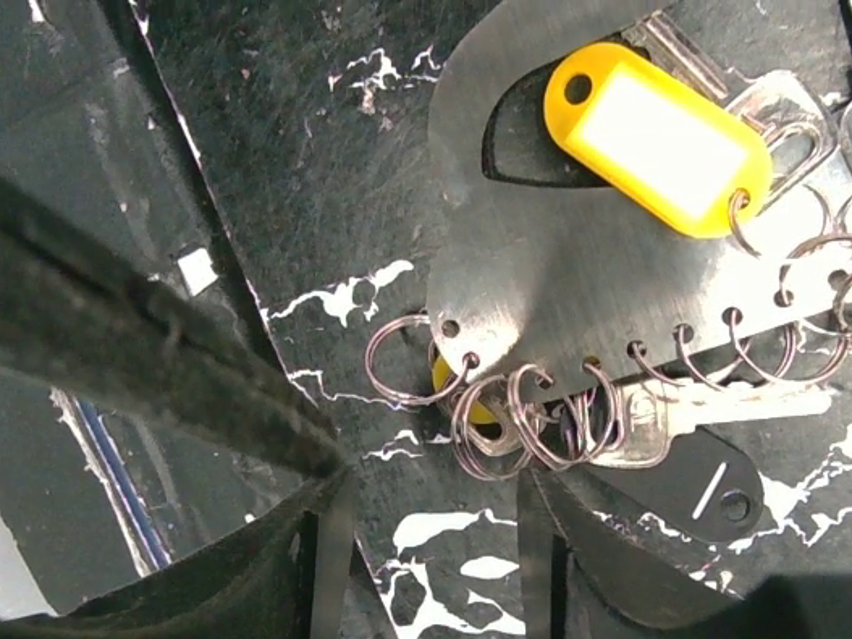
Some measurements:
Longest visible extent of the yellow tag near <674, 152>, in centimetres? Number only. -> 4.8
